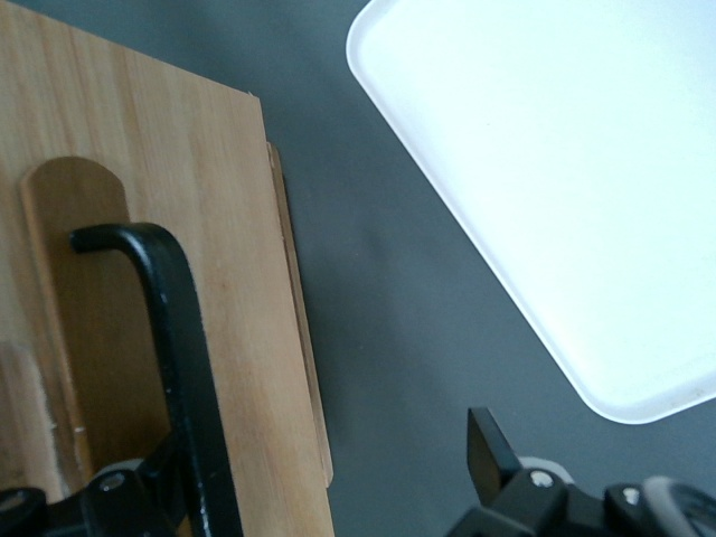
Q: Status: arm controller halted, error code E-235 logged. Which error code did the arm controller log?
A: The arm controller logged error code E-235.
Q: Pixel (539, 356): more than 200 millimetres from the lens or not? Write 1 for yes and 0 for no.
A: 1
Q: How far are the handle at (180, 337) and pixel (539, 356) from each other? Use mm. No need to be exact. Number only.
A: 302
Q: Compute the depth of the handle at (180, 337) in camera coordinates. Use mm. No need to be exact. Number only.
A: 115
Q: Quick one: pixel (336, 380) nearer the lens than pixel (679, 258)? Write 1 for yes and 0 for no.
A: 0
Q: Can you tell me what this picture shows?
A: A close view of a light wooden panel with a black handle beside a white tray with rounded corners, on a grey surface, with black gripper parts along the bottom.
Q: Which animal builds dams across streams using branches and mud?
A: a beaver
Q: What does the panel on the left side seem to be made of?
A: It seems to be made of wood with a light grain.
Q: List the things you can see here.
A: wooden panel, black handle, white tray, black gripper parts, grey surface
